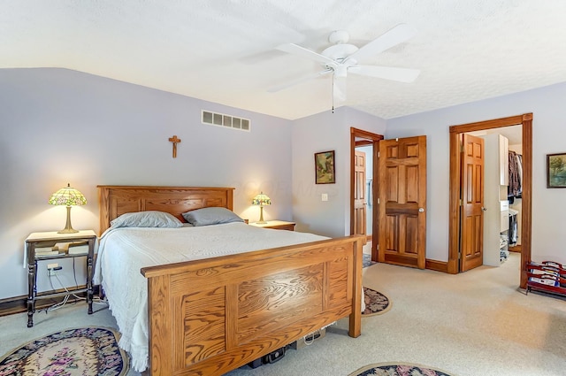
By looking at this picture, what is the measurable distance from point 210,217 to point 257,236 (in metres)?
1.23

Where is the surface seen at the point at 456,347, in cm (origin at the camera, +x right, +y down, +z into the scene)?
(134, 123, 218)

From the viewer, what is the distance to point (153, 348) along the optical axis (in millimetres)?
1320

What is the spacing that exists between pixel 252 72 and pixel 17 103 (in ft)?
7.81

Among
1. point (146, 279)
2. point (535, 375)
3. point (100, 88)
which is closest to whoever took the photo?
point (146, 279)

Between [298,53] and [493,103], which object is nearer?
[298,53]

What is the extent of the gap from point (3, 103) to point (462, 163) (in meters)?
5.64

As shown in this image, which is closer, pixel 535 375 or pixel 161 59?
pixel 535 375

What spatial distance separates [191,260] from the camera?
1589 mm

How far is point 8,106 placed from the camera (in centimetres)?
279

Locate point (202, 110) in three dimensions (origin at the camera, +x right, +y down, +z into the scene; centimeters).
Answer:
(-117, -113, 407)

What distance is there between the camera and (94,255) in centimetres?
299

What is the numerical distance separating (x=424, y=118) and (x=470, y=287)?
2544 mm

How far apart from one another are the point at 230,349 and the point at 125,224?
2.05 m

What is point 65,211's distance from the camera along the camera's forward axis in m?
3.06

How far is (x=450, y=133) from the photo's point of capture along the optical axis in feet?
13.8

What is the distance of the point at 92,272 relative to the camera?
2.84 m

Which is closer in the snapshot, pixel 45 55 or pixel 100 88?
pixel 45 55

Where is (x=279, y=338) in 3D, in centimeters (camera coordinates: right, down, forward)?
(-3, 98, 183)

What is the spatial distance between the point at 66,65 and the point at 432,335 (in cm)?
436

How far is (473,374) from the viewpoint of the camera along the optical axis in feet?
6.07

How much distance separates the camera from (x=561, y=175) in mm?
3246

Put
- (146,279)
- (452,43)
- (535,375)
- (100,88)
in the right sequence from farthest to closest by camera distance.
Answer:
(100,88), (452,43), (535,375), (146,279)
